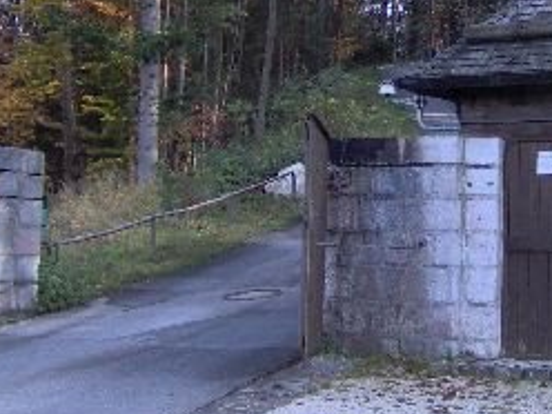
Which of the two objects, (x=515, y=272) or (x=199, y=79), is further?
(x=199, y=79)

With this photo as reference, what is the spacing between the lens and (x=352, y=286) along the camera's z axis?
12.2 m

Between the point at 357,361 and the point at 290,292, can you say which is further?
the point at 290,292

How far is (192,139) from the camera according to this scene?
31.7 m

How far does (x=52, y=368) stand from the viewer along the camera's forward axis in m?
12.6

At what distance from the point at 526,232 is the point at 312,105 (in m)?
21.0

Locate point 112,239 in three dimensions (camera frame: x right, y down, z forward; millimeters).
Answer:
(-2623, 508, 20857)

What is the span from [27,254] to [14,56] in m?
17.9

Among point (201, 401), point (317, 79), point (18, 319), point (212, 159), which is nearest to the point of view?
point (201, 401)

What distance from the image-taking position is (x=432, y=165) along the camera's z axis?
11828mm

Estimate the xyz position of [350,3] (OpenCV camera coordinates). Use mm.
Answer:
(2769, -7605, 46898)

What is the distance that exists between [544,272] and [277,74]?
29.0 meters

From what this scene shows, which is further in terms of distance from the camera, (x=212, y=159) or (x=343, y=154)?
(x=212, y=159)

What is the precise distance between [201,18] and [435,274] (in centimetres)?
1539

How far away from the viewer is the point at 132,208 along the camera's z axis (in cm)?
2265

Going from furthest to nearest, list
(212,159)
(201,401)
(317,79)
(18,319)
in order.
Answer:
(317,79), (212,159), (18,319), (201,401)

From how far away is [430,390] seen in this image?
10892 mm

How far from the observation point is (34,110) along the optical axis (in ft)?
107

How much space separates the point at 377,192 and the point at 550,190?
65.2 inches

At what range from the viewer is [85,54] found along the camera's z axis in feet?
103

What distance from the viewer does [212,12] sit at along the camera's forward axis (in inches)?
1020

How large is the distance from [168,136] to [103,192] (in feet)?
22.3

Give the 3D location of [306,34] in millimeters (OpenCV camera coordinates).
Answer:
(976, -5647, 41283)
